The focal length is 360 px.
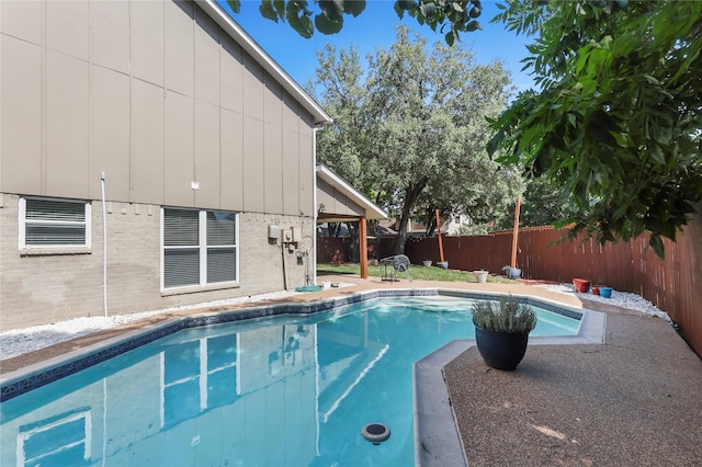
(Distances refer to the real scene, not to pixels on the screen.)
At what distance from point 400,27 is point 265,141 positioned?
12473 mm

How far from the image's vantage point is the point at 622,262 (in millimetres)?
9789

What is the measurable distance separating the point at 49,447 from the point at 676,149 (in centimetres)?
517

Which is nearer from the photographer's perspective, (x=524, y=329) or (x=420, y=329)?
(x=524, y=329)

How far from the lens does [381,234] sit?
3272 centimetres

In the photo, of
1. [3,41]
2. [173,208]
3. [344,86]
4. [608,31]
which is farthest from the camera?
[344,86]

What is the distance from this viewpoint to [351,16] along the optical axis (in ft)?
4.38

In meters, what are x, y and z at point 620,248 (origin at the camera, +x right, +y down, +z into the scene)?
(7.34, 0.40, 9.80)

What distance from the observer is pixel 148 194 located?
305 inches

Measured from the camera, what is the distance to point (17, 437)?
3553 mm

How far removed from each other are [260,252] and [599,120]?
31.0 ft

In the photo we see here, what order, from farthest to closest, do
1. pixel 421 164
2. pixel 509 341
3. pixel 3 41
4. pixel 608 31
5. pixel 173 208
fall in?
pixel 421 164 > pixel 173 208 > pixel 3 41 > pixel 509 341 > pixel 608 31

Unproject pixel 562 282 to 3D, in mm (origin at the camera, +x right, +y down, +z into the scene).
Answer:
(7305, 1689, 12438)

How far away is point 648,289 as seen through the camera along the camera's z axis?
853 cm

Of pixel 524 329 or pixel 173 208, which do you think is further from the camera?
pixel 173 208

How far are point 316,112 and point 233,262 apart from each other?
540cm

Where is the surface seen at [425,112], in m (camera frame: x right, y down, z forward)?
(3.68, -6.02, 17.86)

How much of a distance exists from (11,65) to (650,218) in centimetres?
884

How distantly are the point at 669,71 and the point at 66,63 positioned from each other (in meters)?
8.74

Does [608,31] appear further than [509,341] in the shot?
No

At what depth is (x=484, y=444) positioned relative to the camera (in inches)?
105

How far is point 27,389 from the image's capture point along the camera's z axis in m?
4.18

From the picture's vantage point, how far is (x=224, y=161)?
917cm
